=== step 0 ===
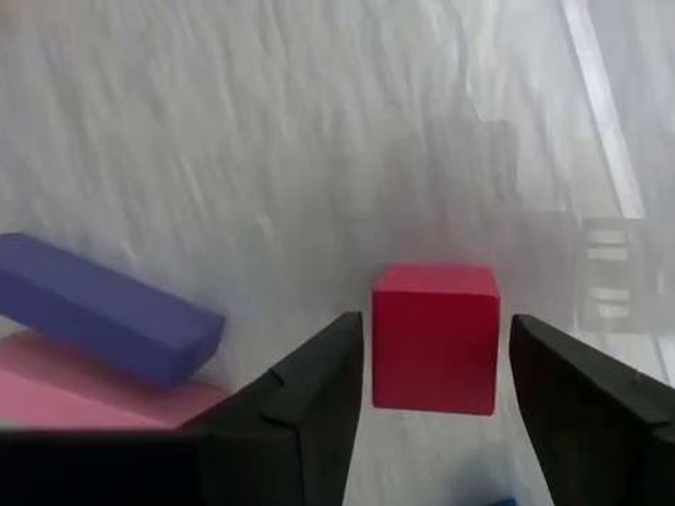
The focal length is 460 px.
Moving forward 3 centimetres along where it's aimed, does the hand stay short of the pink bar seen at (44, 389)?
no
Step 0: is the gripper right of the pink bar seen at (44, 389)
yes
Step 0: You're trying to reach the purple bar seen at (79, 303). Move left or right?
left
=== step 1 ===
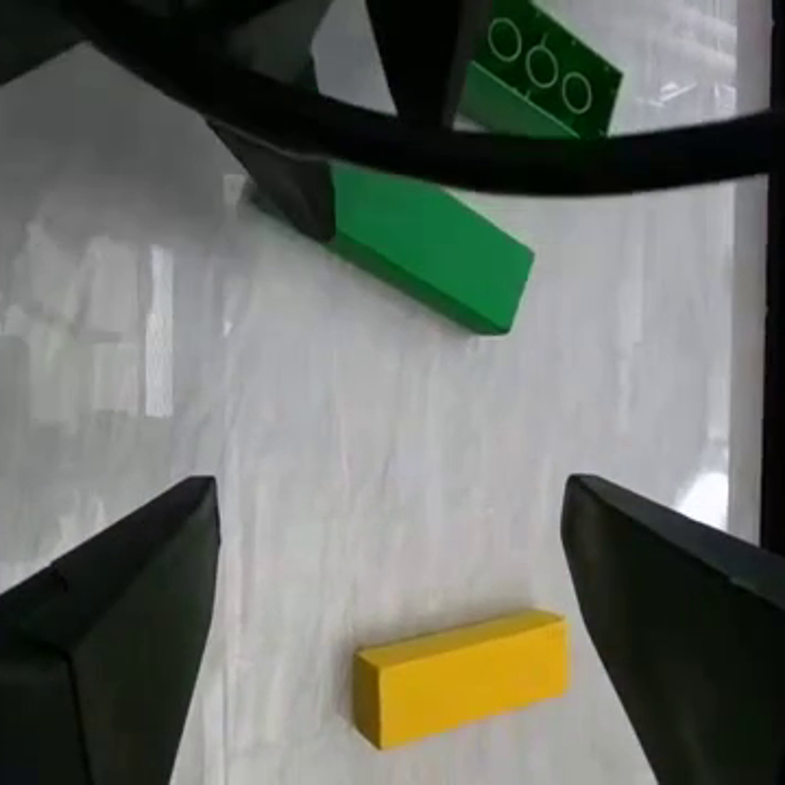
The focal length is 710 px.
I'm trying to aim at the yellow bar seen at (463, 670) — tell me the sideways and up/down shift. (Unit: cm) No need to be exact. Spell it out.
right: four centimetres, then down: ten centimetres
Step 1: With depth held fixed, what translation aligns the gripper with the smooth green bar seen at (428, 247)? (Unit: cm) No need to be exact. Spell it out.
right: two centimetres, then up: two centimetres
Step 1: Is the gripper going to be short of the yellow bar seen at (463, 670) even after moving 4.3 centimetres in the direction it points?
yes
